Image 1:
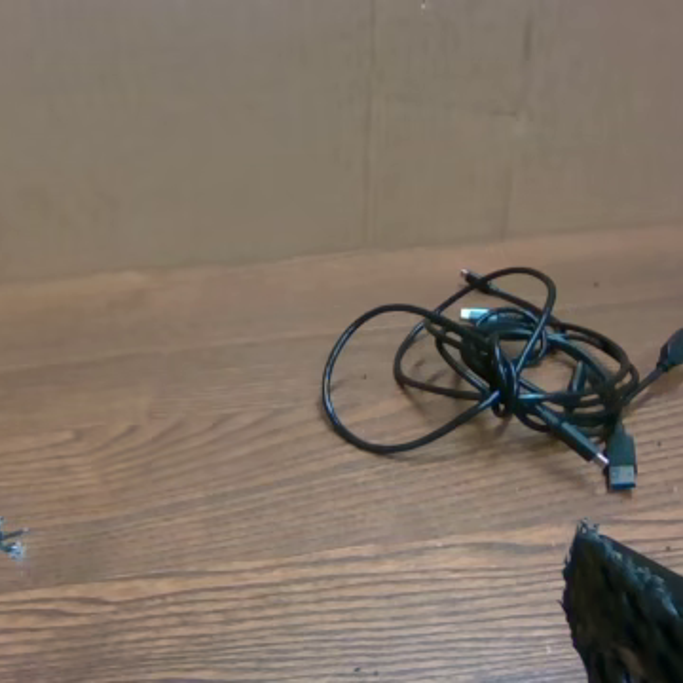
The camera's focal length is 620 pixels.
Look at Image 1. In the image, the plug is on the right.
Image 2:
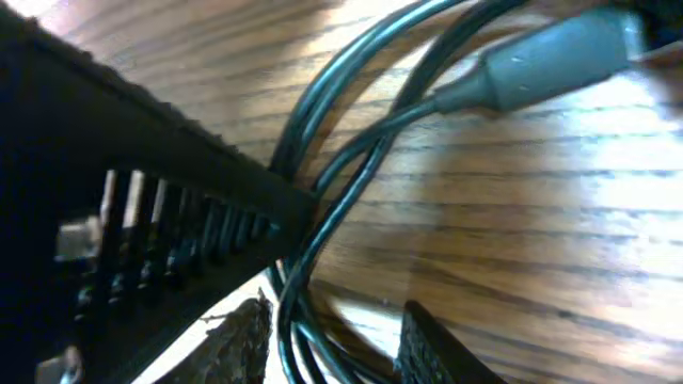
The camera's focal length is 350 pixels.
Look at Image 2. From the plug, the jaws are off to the left as seen in the photo.
